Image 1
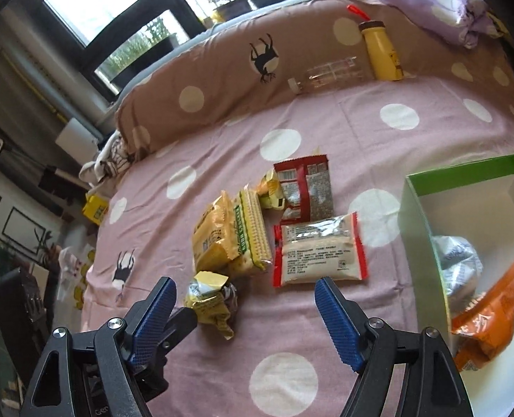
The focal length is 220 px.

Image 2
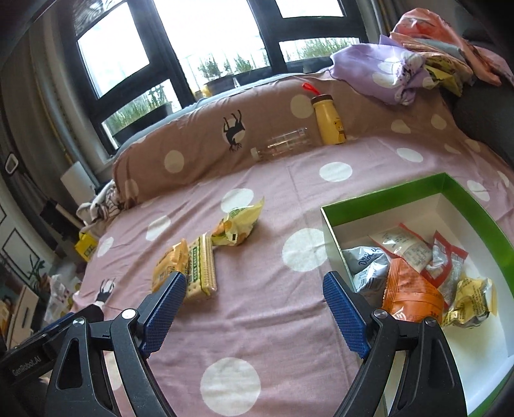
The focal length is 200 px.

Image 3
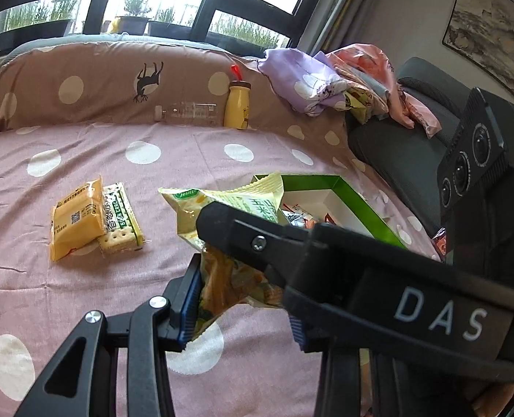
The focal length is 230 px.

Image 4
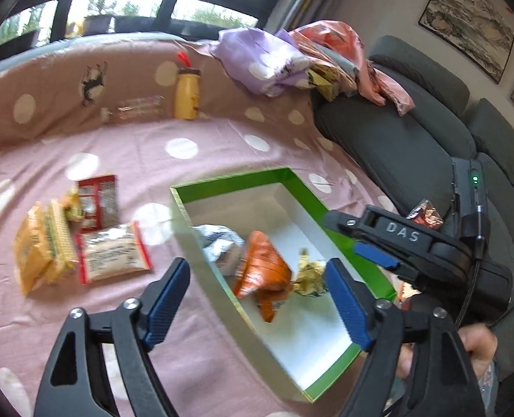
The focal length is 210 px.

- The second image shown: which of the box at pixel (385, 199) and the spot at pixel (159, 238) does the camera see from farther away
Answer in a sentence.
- Of the pair the box at pixel (385, 199) and the spot at pixel (159, 238), the one farther out is the spot at pixel (159, 238).
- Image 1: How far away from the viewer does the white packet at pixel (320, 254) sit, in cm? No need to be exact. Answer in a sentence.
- The camera sees the white packet at pixel (320, 254) at a depth of 20 centimeters.
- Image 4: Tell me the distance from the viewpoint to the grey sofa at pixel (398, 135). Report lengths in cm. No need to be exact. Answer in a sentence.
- The grey sofa at pixel (398, 135) is at a depth of 65 centimeters.
